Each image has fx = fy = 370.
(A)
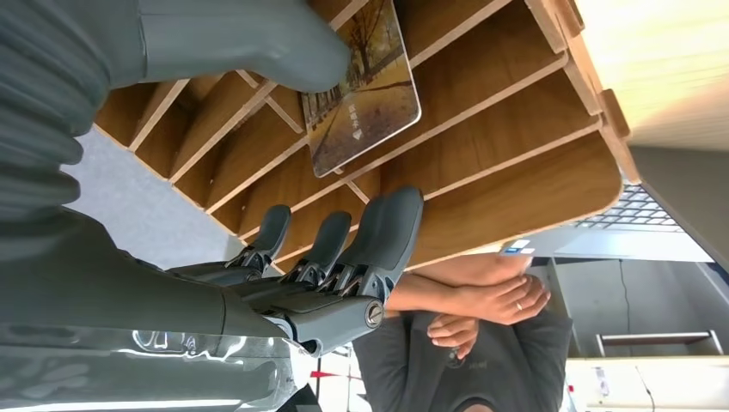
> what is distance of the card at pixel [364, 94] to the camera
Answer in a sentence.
The range from the camera to the card at pixel [364, 94] is 12.3cm.
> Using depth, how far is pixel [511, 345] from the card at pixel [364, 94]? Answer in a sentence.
As the crow flies, pixel [511, 345] to the card at pixel [364, 94] is 81.3cm.
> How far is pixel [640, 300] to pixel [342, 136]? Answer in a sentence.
Pixel [640, 300] and pixel [342, 136] are 240.4cm apart.
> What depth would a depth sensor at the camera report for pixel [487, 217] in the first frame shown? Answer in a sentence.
Relative to the camera, pixel [487, 217] in the first frame shown sits at a depth of 15.6cm.
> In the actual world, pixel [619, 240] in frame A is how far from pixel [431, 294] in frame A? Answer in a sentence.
From pixel [619, 240] in frame A to pixel [431, 294] in frame A it is 29.9cm.
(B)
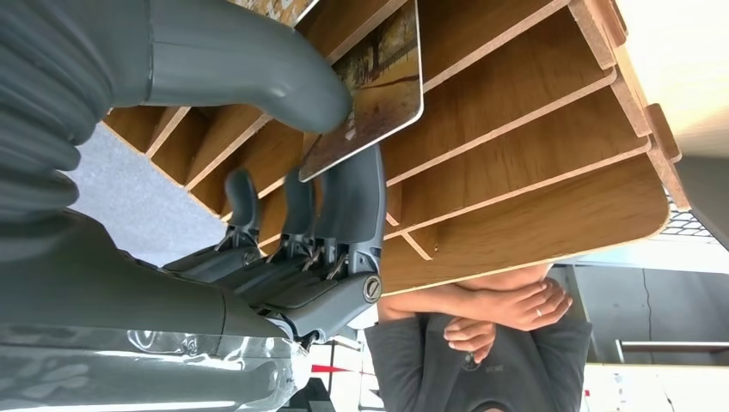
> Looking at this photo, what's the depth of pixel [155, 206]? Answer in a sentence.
Along the camera's viewing axis, pixel [155, 206] is 166.5cm out.
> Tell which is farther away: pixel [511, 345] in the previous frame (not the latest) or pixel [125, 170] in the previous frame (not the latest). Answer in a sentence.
In terms of distance to the camera, between pixel [511, 345] in the previous frame (not the latest) and pixel [125, 170] in the previous frame (not the latest) the larger belongs to pixel [125, 170] in the previous frame (not the latest).
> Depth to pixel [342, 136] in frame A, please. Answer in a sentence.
Pixel [342, 136] in frame A appears at a camera distance of 13.0cm.
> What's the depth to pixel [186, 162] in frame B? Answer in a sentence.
Looking through the camera, pixel [186, 162] in frame B is about 19.6cm away.
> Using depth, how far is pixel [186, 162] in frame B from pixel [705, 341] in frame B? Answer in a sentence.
The distance from pixel [186, 162] in frame B to pixel [705, 341] in frame B is 239.8cm.
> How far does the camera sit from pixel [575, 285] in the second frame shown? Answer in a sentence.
The z-distance from the camera to pixel [575, 285] in the second frame shown is 204.6cm.
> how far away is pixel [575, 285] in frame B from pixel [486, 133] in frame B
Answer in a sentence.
Measured point to point, pixel [486, 133] in frame B and pixel [575, 285] in frame B are 228.6cm apart.
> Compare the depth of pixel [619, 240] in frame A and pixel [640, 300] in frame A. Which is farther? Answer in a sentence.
Comparing how far pixel [619, 240] in frame A and pixel [640, 300] in frame A are from the camera, the farther is pixel [640, 300] in frame A.
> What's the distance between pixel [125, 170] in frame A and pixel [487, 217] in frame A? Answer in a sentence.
As the crow flies, pixel [125, 170] in frame A to pixel [487, 217] in frame A is 159.3cm.
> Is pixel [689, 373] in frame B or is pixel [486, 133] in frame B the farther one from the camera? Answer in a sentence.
Of pixel [689, 373] in frame B and pixel [486, 133] in frame B, the camera is farther from pixel [689, 373] in frame B.
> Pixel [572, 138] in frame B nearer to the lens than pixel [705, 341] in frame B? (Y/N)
Y
